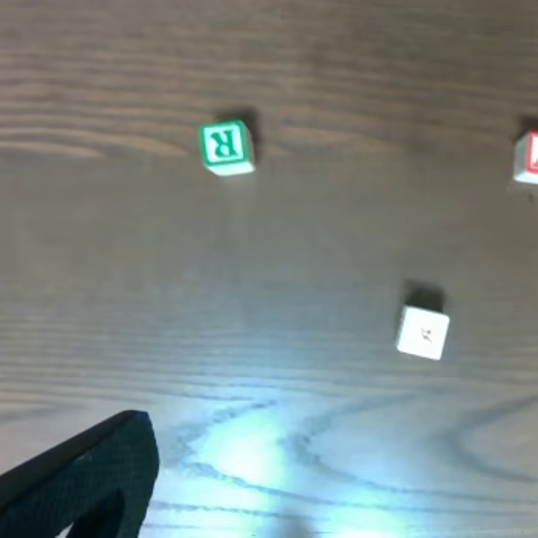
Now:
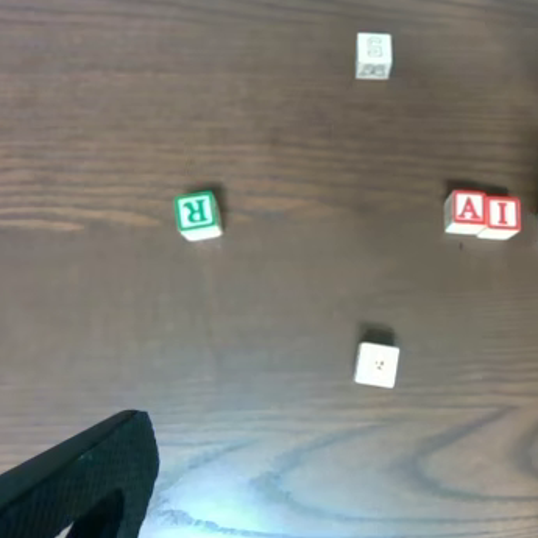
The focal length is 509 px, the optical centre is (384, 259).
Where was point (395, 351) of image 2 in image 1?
[444, 319]
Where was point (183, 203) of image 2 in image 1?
[209, 133]
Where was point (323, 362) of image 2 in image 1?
[362, 322]
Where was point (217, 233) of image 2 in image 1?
[249, 169]
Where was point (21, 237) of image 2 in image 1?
[34, 162]
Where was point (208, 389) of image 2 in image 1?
[236, 342]
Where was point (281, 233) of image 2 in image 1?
[322, 171]
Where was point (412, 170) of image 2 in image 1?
[480, 102]
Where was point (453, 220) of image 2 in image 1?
[525, 168]
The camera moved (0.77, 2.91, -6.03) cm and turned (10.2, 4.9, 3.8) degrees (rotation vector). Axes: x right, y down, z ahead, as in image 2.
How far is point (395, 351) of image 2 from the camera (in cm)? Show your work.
Same point in image 1: (444, 319)
Lens distortion: small
Corrected for the turn = (444, 319) rotated by (-10.2, -4.9, -3.8) degrees = (409, 410)
Shift in y = 410 - 351 = 59 px
Pixels from centre = 410 - 259 = 151 px
Depth = (focal length * move down - pixels from centre * move ahead) / shift = (509 * 2.91 - 151 * (-6.03)) / 59 = (1481.19 - (-910.53)) / 59 = 2391.72 / 59 = 40.5 cm
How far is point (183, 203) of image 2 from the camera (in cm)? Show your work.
Same point in image 1: (209, 133)
Lens distortion: small
Corrected for the turn = (209, 133) rotated by (-10.2, -4.9, -3.8) degrees = (159, 237)
Shift in y = 237 - 203 = 34 px
Pixels from centre = 237 - 259 = -22 px
Depth = (focal length * move down - pixels from centre * move ahead) / shift = (509 * 2.91 - (-22) * (-6.03)) / 34 = (1481.19 - 132.66) / 34 = 1348.53 / 34 = 39.7 cm
